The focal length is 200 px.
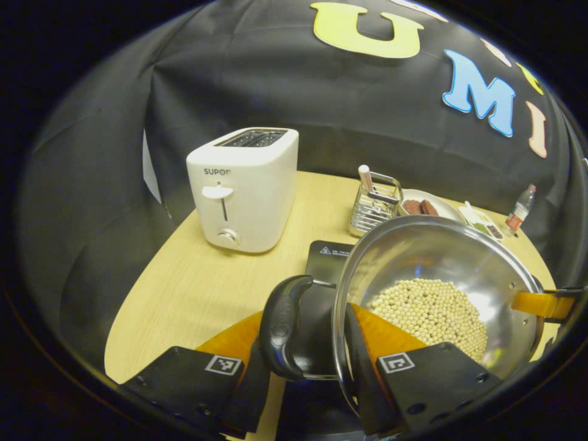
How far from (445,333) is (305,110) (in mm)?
591

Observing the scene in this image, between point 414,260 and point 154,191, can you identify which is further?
point 154,191

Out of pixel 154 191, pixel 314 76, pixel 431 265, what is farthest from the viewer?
pixel 154 191

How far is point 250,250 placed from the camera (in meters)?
0.30

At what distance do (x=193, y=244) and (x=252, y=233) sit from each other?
130 millimetres

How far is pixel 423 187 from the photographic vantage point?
547 millimetres

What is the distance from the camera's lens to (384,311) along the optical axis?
0.17 m

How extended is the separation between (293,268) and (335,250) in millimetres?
78

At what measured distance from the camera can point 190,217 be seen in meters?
0.38

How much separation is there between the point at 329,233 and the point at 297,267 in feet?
0.36

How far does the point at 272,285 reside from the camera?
0.881ft

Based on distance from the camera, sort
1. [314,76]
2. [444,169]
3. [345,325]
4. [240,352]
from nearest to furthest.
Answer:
[240,352]
[345,325]
[314,76]
[444,169]

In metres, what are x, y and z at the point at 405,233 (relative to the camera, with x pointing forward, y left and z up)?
(0.195, -0.125, -0.017)

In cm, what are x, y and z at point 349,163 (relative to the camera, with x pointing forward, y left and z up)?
(54.8, -16.4, 19.4)

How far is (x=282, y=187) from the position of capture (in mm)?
293

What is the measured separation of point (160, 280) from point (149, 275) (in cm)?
2.9

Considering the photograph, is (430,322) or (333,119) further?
(333,119)

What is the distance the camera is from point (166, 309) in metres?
0.21

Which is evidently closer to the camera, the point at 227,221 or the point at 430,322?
the point at 430,322

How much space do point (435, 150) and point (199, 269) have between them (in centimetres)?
70.0

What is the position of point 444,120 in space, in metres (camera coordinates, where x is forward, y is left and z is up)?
(0.388, -0.449, 0.353)

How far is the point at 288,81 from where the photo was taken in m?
0.39

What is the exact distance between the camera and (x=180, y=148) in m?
0.53
